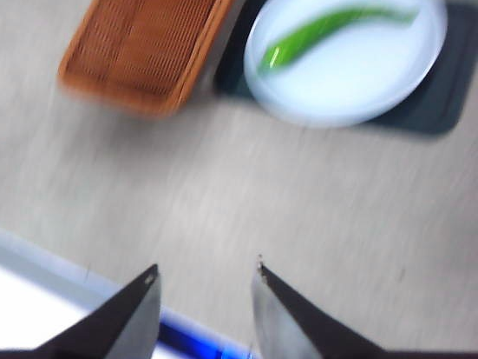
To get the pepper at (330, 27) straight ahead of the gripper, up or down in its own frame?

up

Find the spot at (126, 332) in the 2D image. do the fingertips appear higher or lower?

Higher

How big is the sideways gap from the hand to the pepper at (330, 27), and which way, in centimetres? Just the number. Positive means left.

-13

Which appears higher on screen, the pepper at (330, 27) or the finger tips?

The pepper at (330, 27)

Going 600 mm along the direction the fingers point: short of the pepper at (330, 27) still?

No

